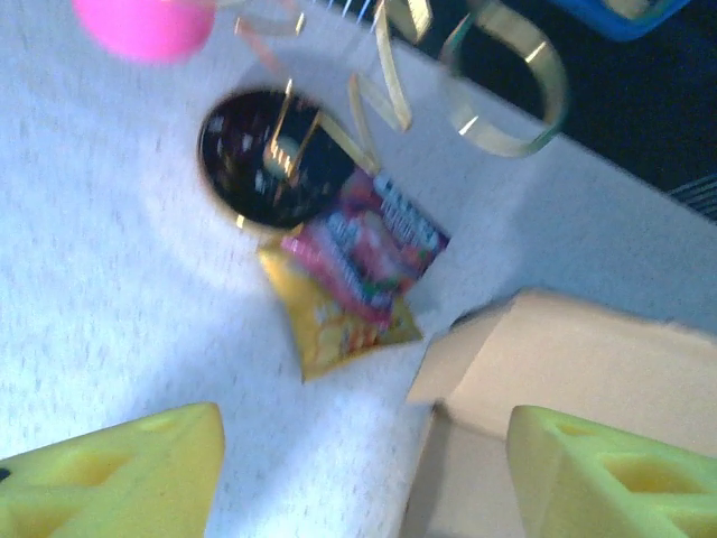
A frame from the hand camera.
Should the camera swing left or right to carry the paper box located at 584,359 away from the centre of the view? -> Left.
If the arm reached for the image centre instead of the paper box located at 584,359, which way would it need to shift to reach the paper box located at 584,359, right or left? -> Right.
